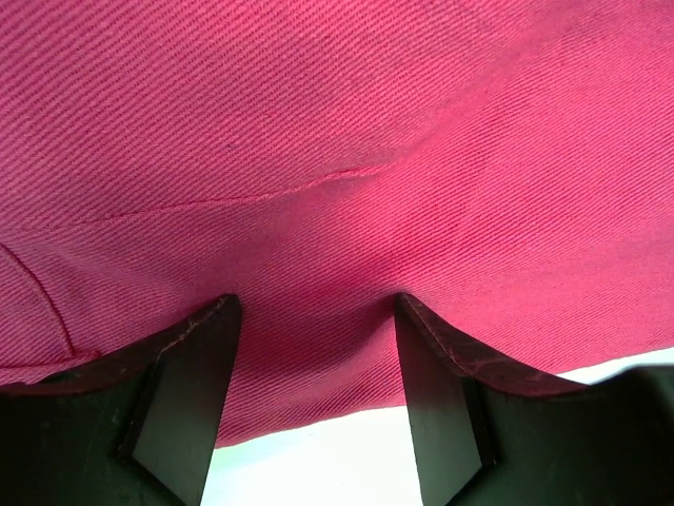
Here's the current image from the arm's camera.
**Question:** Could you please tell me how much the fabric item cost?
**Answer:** I'm sorry, but I can't tell its price from the photo.

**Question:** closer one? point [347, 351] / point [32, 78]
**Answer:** point [32, 78]

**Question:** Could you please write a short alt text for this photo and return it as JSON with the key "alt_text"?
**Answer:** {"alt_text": "Close-up of pinkish-red ribbed fabric with stitched seams, with two dark gripper fingers at the bottom edge"}

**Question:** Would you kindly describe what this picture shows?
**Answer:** It shows a close-up of a pinkish-red cloth with diagonal ribbing and stitched seams, lying on a pale surface, with the two dark fingers of a gripper reaching in from below.

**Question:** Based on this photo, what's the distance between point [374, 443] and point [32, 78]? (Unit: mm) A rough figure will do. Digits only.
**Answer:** 202

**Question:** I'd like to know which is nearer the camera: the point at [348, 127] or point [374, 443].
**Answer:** point at [348, 127]

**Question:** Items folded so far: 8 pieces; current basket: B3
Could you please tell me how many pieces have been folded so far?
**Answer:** 8 pieces

